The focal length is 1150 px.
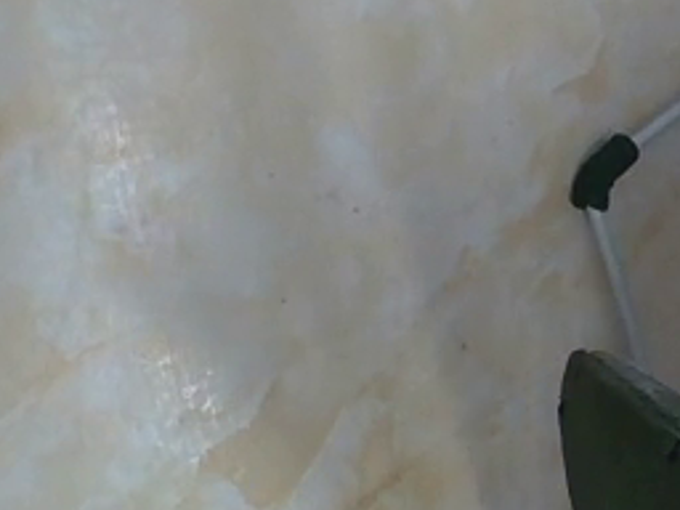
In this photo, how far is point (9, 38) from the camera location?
0.237 metres

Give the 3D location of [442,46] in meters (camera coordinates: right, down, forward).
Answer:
(0.027, -0.056, 0.312)

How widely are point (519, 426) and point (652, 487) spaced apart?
9.00 inches

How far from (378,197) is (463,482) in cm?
9.1

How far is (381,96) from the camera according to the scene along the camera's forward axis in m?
0.301

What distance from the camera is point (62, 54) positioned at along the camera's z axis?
0.245 metres

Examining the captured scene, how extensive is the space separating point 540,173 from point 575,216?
2.0 centimetres

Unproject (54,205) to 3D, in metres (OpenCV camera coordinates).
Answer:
(-0.063, -0.011, 0.249)

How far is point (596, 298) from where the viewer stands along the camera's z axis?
364 millimetres

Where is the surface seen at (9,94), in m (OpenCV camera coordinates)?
(-0.071, -0.034, 0.239)

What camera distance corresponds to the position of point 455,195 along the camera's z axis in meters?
0.322

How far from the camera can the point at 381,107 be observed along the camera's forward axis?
0.302 m

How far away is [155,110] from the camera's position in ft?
0.856

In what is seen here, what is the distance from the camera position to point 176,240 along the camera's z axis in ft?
0.884

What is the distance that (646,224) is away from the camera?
37.5 centimetres
